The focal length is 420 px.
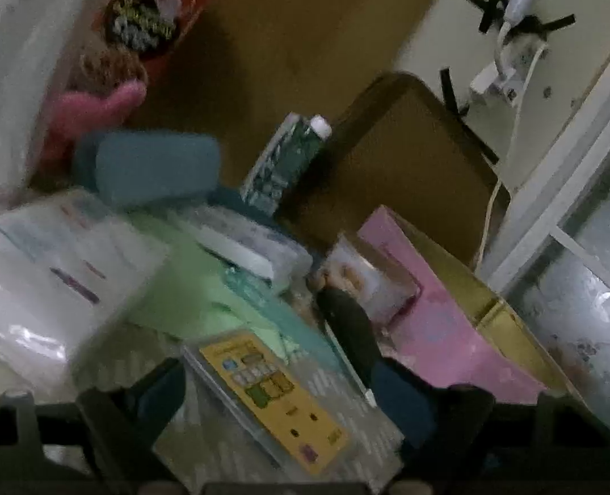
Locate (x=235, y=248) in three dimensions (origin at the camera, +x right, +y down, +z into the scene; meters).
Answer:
(-0.045, 0.000, 0.275)

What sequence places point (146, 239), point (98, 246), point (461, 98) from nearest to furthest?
point (98, 246) < point (146, 239) < point (461, 98)

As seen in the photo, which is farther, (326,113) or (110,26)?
(326,113)

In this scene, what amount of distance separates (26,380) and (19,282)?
3.5cm

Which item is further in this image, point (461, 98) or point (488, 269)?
point (488, 269)

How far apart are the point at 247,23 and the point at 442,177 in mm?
357

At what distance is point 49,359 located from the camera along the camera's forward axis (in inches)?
4.30

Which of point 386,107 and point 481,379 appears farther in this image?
point 386,107

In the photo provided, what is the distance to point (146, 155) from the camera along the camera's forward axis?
25.1 cm

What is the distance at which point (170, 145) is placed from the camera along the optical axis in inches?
10.78

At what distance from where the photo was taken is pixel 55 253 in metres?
0.13

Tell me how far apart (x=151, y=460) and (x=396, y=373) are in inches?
3.04

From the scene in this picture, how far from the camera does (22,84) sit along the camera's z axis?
12.1 centimetres

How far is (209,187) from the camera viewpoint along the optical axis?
32.4 cm

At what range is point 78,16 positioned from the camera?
12.6 centimetres

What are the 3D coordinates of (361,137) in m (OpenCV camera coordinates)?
(0.075, -0.147, 0.549)

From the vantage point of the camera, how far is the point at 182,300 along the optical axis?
0.721 ft

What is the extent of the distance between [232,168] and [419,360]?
0.32m

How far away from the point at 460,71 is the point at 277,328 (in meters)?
0.50

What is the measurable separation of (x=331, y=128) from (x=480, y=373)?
1.172ft

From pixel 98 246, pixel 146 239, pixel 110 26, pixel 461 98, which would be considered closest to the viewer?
pixel 98 246

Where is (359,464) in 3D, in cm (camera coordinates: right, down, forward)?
(2.9, 11.1, 19.6)

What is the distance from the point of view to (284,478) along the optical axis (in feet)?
0.52
